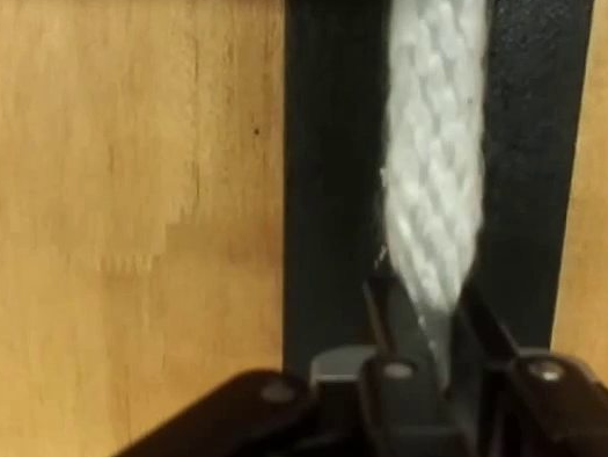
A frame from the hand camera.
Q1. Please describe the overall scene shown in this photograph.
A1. A thick white braided rope or cord extends from the top of the view down to the dark fingers of a gripper at the bottom. Behind it is a broad black strip, with a light brown wood-grained surface on either side.

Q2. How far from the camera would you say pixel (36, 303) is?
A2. 10.6 inches

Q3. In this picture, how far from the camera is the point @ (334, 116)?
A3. 7.6 inches

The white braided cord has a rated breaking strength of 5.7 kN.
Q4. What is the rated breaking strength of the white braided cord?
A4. The rated breaking strength of the white braided cord is 5.7 kN.

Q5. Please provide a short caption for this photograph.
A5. Gripper at a white braided rope

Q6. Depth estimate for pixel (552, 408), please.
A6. 4.7 inches

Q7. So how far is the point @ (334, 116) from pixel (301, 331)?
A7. 2.1 inches

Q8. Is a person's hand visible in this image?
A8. No, none is visible.

